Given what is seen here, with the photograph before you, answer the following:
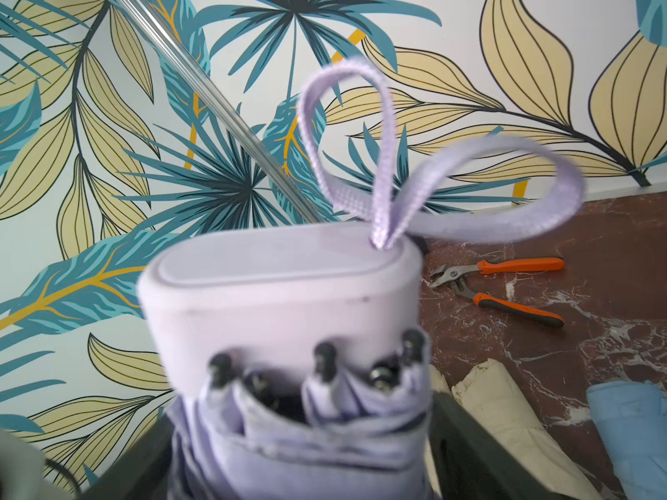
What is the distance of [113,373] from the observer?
50.9cm

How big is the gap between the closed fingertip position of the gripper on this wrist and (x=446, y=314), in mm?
442

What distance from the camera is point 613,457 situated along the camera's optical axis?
11.06 inches

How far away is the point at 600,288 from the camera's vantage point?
392mm

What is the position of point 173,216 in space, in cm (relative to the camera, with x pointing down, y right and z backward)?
(-7.0, -35.4, -59.4)

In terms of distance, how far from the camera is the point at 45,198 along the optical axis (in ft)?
1.45

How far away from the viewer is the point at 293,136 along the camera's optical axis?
67.1 cm

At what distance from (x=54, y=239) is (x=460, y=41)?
71.6 cm

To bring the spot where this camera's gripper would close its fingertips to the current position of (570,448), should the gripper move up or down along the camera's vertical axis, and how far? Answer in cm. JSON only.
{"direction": "down", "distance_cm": 14.6}

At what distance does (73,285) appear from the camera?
1.535 feet

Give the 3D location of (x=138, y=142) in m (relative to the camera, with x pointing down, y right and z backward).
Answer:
(-0.208, -0.404, -0.549)

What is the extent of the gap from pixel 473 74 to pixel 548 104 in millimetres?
112

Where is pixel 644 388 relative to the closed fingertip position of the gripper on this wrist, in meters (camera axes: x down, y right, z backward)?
(0.071, 0.297, -0.192)

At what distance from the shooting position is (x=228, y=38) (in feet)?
1.78

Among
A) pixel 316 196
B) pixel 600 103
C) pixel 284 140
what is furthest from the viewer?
pixel 316 196

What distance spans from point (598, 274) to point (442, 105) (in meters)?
0.32

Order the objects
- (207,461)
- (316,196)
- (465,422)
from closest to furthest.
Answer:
(207,461), (465,422), (316,196)

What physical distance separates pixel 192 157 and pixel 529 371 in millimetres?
718

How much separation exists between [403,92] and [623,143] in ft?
1.05

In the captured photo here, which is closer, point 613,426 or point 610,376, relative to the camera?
point 613,426

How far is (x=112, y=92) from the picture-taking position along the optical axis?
0.52 metres

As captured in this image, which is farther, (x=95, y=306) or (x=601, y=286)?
(x=95, y=306)

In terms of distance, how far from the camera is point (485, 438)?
0.250 ft

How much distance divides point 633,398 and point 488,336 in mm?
156

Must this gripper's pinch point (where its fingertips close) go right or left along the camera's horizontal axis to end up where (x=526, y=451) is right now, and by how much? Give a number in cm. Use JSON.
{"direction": "right", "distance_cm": 19.1}

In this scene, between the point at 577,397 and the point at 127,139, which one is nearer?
the point at 577,397

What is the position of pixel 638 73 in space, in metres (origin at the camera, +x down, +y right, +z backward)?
(-0.202, 0.372, -0.370)
